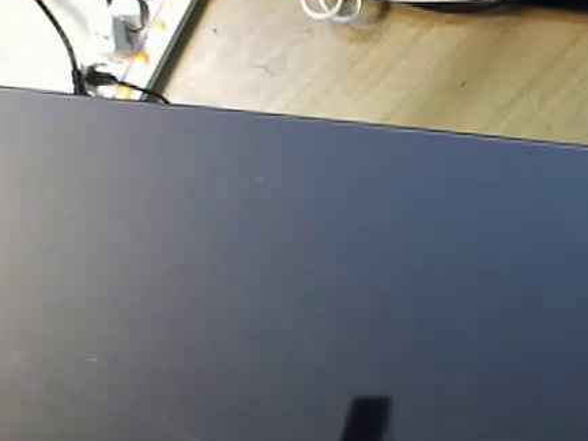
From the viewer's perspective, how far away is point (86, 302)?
0.521m

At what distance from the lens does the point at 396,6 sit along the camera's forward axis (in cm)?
129.2

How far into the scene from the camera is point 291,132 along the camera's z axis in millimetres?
504

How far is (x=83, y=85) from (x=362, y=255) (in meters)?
0.892

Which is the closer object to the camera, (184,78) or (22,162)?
(22,162)

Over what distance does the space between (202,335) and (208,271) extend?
32mm

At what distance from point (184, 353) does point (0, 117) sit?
0.473 feet

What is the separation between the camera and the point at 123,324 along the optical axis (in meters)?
0.517

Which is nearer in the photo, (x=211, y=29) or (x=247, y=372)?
(x=247, y=372)

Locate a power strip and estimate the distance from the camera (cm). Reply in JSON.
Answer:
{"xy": [172, 19], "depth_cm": 131.4}

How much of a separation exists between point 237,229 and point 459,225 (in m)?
0.109

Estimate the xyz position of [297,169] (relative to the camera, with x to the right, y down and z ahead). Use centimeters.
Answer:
(0.3, -2.5, 50.3)

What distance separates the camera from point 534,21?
4.134 ft

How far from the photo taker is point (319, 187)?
1.642 feet

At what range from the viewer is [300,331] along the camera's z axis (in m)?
0.501

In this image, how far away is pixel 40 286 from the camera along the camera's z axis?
52.5 centimetres

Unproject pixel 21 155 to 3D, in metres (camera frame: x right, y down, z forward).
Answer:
(-0.129, -0.030, 0.526)
